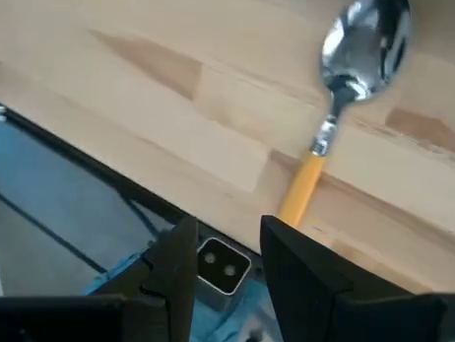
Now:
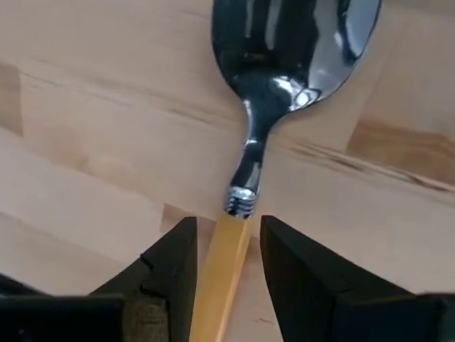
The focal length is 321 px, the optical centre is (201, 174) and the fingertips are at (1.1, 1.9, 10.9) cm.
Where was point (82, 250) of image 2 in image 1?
[212, 176]
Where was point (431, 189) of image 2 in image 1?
[432, 150]
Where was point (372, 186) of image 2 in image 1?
[397, 146]
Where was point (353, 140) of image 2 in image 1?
[389, 119]
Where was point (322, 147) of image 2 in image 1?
[371, 122]
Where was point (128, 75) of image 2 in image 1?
[268, 73]
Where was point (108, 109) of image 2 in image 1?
[252, 91]
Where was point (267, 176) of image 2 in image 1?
[336, 136]
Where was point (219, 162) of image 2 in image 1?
[310, 126]
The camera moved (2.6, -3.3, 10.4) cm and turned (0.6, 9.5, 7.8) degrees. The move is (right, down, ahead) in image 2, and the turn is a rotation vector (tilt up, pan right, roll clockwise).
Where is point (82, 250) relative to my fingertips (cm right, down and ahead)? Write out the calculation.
In image 1: (212, 176)
Lens distortion: small
Without the rotation = (212, 176) rotated by (-0.6, -9.5, -7.8) degrees = (159, 182)
Parallax in x = 159 − 82 = 77 px
Pixels from centre = 159 − 201 = -42 px
Depth = (focal length × move right − pixels from centre × move ahead) ÷ parallax = (321 × 2.6 − (-42) × 10.4) ÷ 77 = (834.6 − (-436.8)) ÷ 77 = 1271.4 ÷ 77 = 16.5 cm
Right of the camera = (x − centre x) × depth ÷ focal length = (82 − 201) × 16.5 ÷ 321 = -6.1 cm
Down from the camera = (y − centre y) × depth ÷ focal length = (250 − 174) × 16.5 ÷ 321 = 3.9 cm
Offset = (right, down, depth) − fingertips = (-6.1, 3.9, 16.5) − (1.1, 1.9, 10.9) = (-7.2, 2.0, 5.6) cm
Between the fingers? no
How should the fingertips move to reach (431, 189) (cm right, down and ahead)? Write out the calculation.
In image 1: (432, 150)
Lens distortion: small
Without the rotation = (432, 150) rotated by (-0.6, -9.5, -7.8) degrees = (355, 131)
Parallax in x = 355 − 431 = -76 px
Pixels from centre = 355 − 201 = 154 px
Depth = (focal length × move right − pixels from centre × move ahead) ÷ parallax = (321 × 2.6 − 154 × 10.4) ÷ (-76) = (834.6 − 1601.6) ÷ (-76) = -767 ÷ (-76) = 10.1 cm
Right of the camera = (x − centre x) × depth ÷ focal length = (431 − 201) × 10.1 ÷ 321 = 7.2 cm
Down from the camera = (y − centre y) × depth ÷ focal length = (189 − 174) × 10.1 ÷ 321 = 0.5 cm
Offset = (right, down, depth) − fingertips = (7.2, 0.5, 10.1) − (1.1, 1.9, 10.9) = (6.1, -1.4, -0.8) cm
Between the fingers? no
